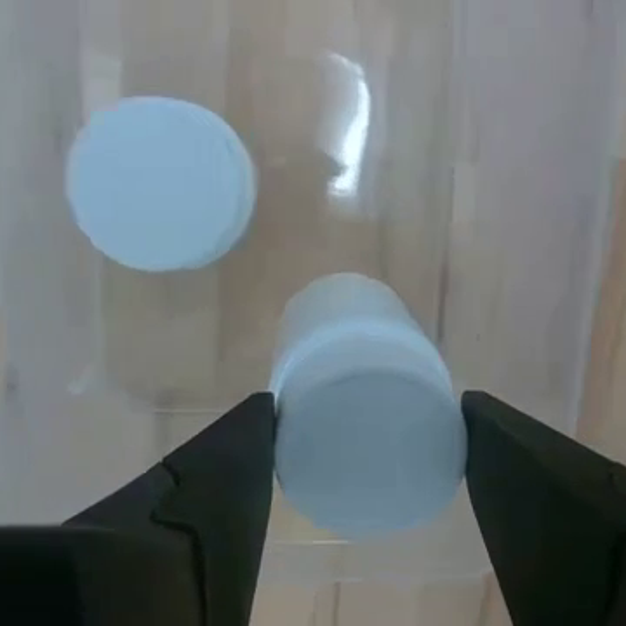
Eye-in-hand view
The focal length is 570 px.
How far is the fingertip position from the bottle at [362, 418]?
0.3 inches
